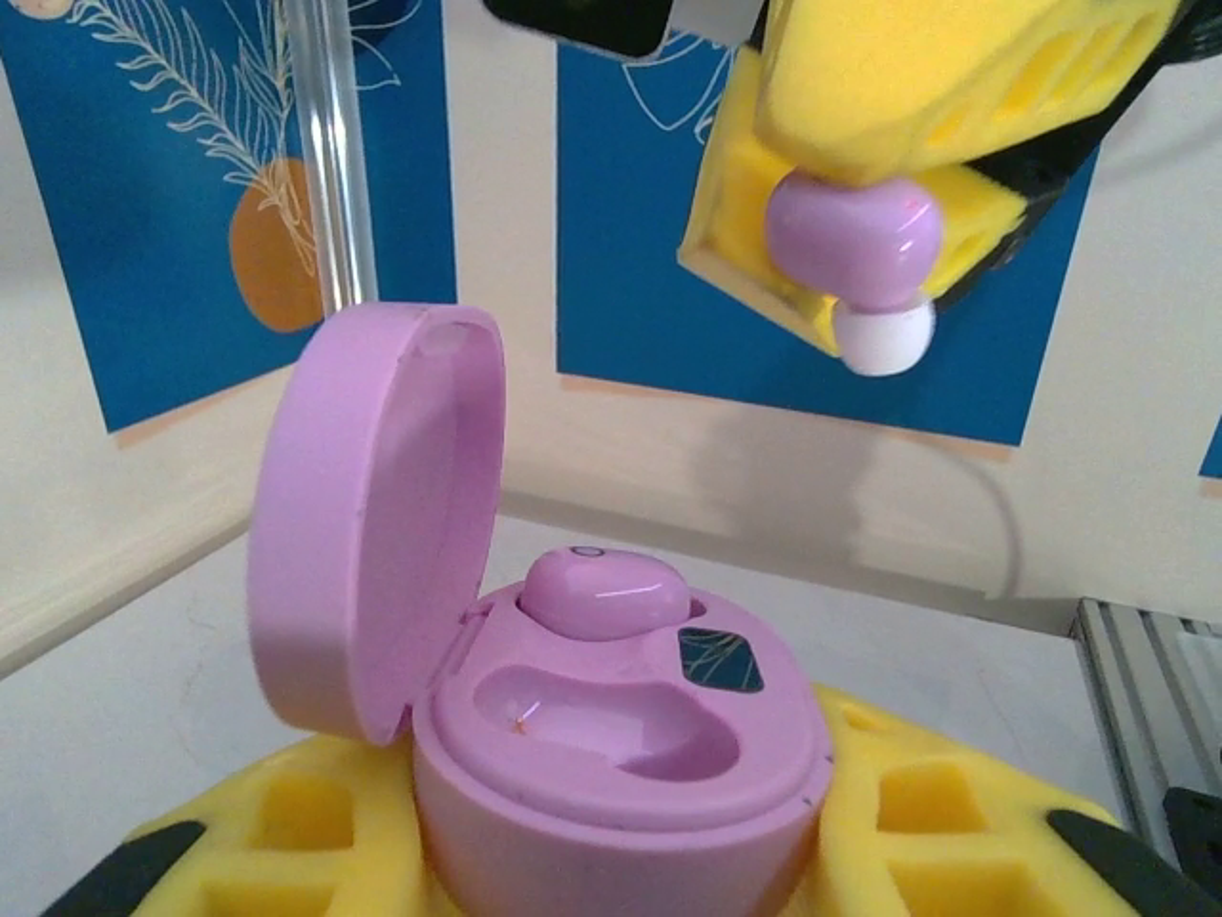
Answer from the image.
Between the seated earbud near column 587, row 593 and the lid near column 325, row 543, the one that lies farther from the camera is the seated earbud.
